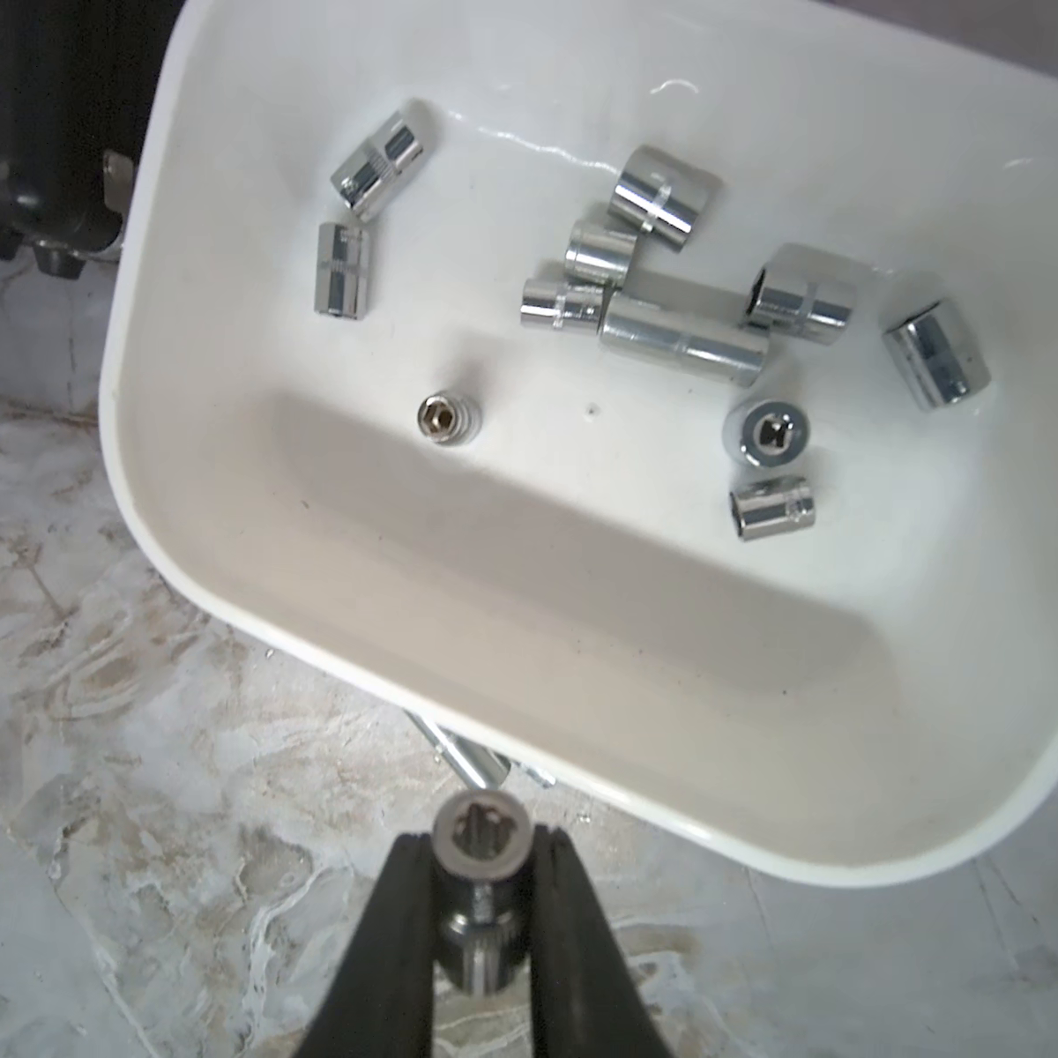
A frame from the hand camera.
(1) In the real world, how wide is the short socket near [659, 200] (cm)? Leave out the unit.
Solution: 2.6
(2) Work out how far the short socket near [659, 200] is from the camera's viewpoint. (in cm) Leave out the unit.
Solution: 17.1
